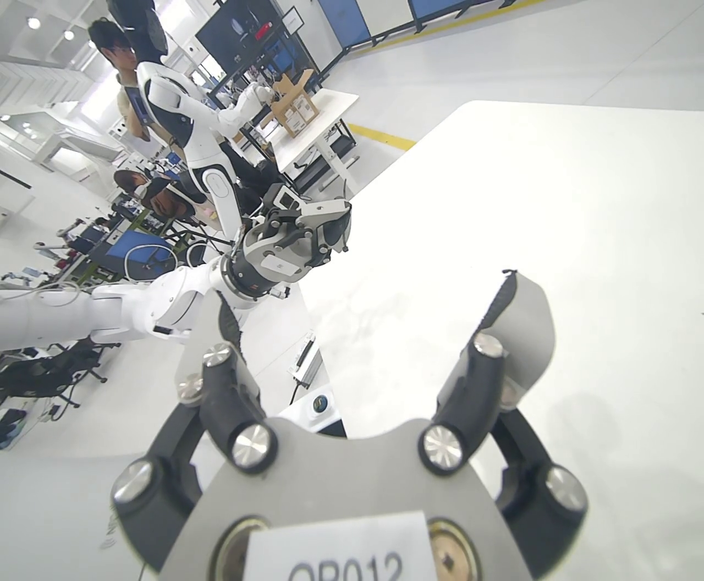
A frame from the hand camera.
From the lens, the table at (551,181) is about 14 inches away.
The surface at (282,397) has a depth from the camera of 54 inches.
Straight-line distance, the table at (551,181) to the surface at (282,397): 58 inches.
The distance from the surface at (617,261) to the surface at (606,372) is 5 inches.
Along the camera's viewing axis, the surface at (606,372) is 9 inches out.
